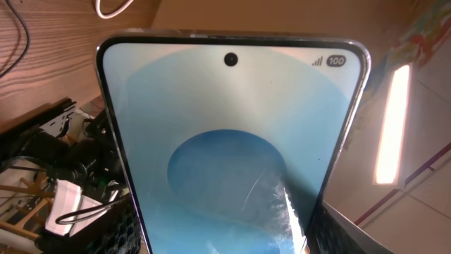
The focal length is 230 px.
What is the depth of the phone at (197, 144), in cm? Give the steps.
True size ≈ 7.3 cm
Edge pixels: (116, 143), (341, 146)
Size in pixels = sqrt((341 - 116)^2 + (146 - 143)^2) = 225 px
Depth = focal length * true size / size in pixels = 230 * 7.3 / 225 = 7.5 cm
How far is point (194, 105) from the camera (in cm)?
6.8
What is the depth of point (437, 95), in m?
2.08
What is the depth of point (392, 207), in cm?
233.7
